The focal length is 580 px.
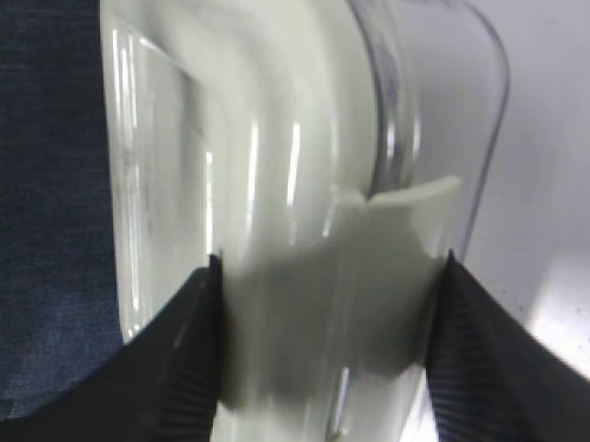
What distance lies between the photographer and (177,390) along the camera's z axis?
81 millimetres

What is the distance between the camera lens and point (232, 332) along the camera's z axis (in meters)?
0.111

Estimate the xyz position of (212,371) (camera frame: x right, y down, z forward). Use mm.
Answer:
(-14, 25, 101)

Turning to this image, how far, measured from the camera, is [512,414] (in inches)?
2.75

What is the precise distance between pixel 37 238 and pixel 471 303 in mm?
159

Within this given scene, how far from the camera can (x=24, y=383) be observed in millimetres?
222

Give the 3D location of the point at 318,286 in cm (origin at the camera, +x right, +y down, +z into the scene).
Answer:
(0.4, 1.1, 9.9)

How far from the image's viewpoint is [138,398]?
0.076 metres

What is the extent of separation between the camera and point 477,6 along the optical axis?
0.136 metres

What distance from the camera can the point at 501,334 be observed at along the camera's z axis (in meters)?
0.087

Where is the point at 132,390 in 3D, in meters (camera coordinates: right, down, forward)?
(-0.020, 0.021, 0.078)

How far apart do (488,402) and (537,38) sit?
84 millimetres

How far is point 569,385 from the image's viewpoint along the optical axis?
7.5 centimetres

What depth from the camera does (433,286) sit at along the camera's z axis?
0.104m
